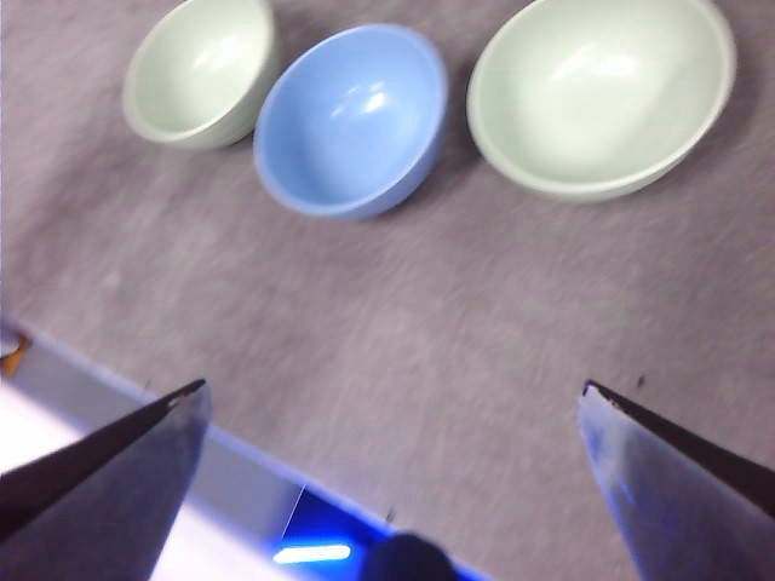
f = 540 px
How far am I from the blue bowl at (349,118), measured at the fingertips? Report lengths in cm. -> The gap is 32.6 centimetres.
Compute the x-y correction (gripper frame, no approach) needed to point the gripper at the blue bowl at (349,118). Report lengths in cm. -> Shift 3.6 centimetres to the left and 4.3 centimetres up.
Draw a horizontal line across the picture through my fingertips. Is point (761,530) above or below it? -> Point (761,530) appears below the fingertips in the picture.
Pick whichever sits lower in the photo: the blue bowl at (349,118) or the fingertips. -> The fingertips are lower in the photo.
